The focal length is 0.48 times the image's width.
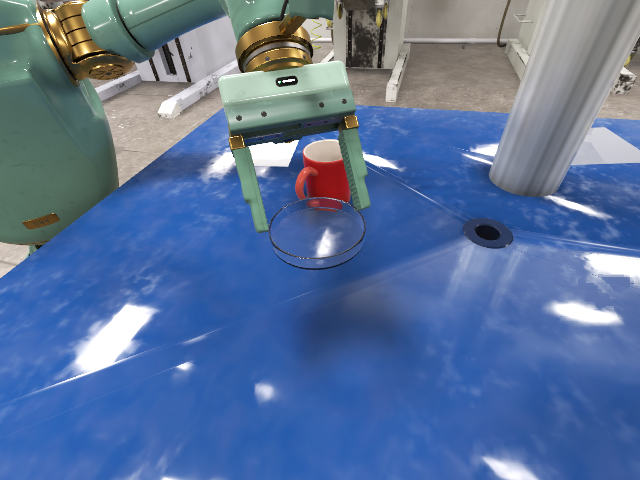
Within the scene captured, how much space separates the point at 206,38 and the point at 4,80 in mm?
3641

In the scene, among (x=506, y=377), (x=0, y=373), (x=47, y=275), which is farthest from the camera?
(x=47, y=275)

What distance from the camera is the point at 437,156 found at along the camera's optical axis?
26.55 inches

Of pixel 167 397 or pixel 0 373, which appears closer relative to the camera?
pixel 167 397

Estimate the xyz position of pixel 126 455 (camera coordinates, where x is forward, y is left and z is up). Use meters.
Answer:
(0.296, 0.178, -0.199)

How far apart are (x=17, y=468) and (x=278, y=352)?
253 millimetres

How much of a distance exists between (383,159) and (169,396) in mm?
558

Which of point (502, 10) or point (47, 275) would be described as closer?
point (47, 275)

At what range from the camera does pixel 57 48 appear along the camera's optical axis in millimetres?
527

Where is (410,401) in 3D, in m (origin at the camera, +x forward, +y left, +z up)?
(0.319, -0.090, -0.160)

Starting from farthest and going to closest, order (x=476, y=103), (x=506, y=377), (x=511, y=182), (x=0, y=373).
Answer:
(x=476, y=103) → (x=511, y=182) → (x=0, y=373) → (x=506, y=377)

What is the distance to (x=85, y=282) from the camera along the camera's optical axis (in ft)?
1.503

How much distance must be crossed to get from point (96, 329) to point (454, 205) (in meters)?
0.555

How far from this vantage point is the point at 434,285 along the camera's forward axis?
1.391 feet

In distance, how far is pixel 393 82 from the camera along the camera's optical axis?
2970 mm

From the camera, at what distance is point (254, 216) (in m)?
0.276

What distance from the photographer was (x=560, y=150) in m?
0.496

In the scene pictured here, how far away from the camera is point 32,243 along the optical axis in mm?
719

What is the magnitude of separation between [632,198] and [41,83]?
1.015 meters

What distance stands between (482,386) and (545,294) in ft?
0.538

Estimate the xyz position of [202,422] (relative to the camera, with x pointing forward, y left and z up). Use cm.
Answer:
(31.4, 11.5, -17.8)

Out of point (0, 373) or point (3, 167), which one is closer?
point (0, 373)

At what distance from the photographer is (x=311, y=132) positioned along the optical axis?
0.313 meters
